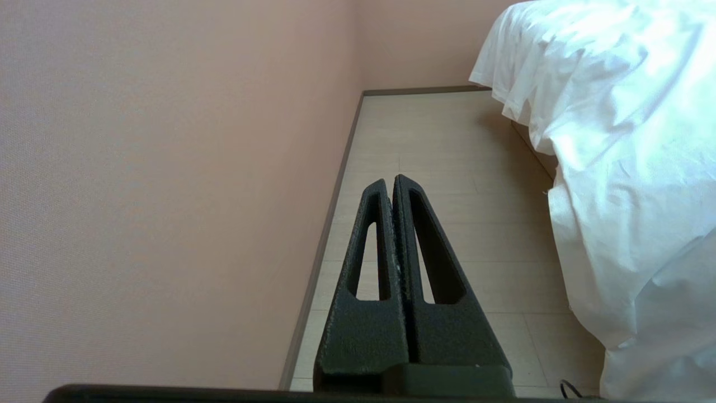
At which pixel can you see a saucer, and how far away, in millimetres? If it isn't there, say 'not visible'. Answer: not visible
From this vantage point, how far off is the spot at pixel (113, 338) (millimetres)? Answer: roughly 340 mm
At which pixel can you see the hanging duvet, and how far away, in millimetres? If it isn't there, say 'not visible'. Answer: (615, 140), 526 mm
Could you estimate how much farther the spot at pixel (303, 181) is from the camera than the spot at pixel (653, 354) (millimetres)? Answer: roughly 493 mm
